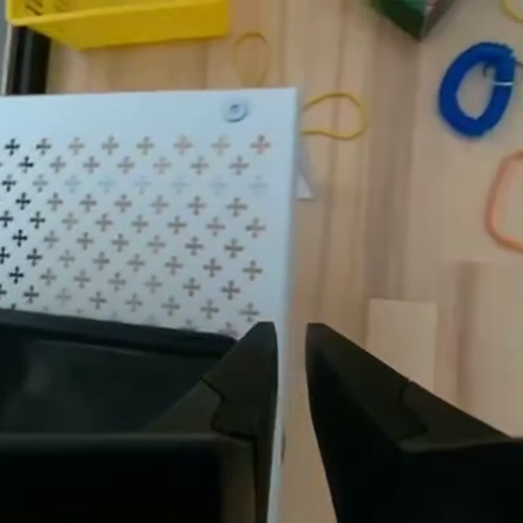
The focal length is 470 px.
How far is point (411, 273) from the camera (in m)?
0.30
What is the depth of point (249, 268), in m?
0.18
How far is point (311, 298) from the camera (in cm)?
31.0
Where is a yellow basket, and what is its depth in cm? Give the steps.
Position in the image: (86, 23)
Opposite edges: (12, 23), (228, 23)
Apparent span = 228 − 12 = 216 px
Physical span ≈ 14.4 cm
Distance from the camera = focal length × physical span / apparent span = 470 × 14.4 / 216 = 31.3 cm
